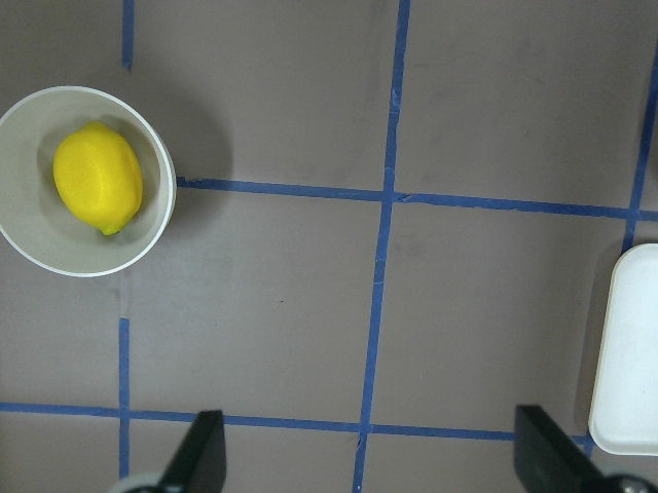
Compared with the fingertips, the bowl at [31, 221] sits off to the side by 0.27m left.
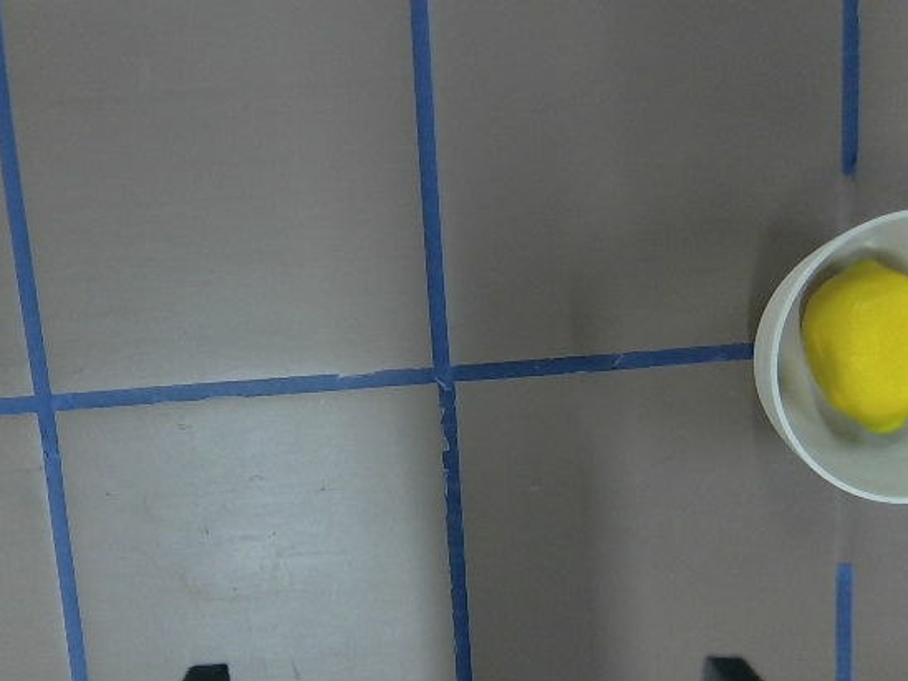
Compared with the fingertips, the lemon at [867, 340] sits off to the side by 0.23m right.
